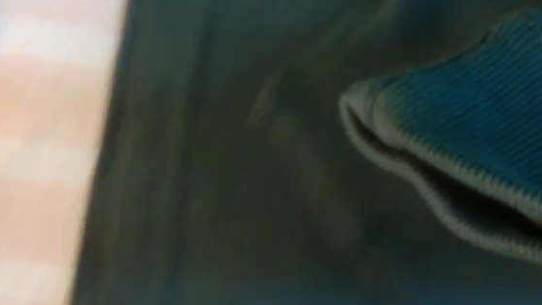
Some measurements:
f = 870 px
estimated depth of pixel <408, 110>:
6.8 inches
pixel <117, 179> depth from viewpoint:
11.0 inches
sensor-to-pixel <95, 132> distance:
10.9 inches
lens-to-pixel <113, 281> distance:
11.2 inches
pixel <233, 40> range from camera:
10.8 inches
